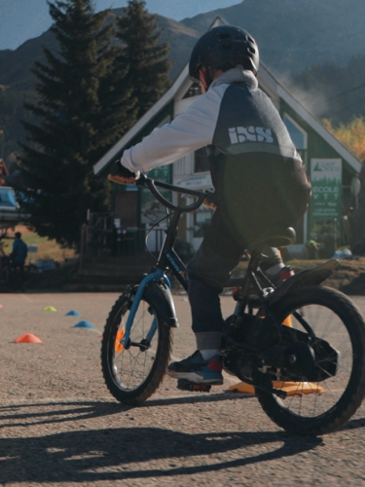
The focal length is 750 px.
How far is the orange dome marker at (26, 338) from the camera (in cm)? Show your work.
Edges: (13, 341), (42, 341)
True size across the line of sight ≈ 29.0 cm
Size in pixels = 42 − 13 = 29 px
Depth = focal length × true size / size in pixels = 750 × 29.0 / 29 = 750.0 cm
